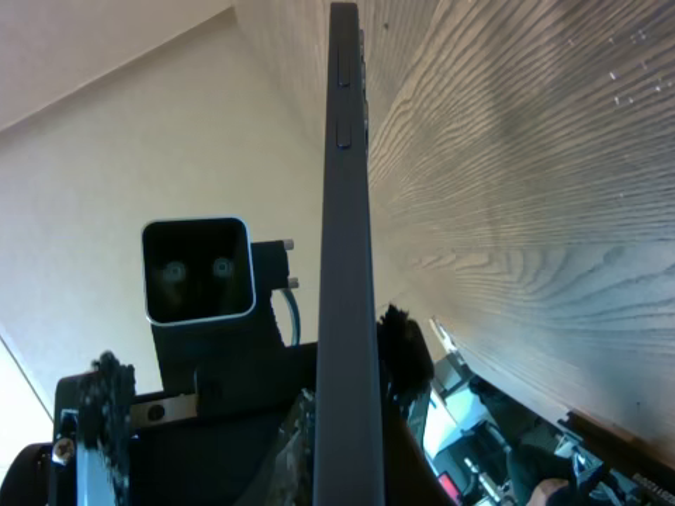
1. between the spot at (101, 238) and the spot at (390, 137) which is further from camera
[A] the spot at (101, 238)
[B] the spot at (390, 137)
A
2. between the spot at (584, 432) and the spot at (445, 316) which is further from camera
[A] the spot at (584, 432)
[B] the spot at (445, 316)
B
3. between the spot at (56, 368) and the spot at (445, 141) which is further from camera
[A] the spot at (56, 368)
[B] the spot at (445, 141)
A
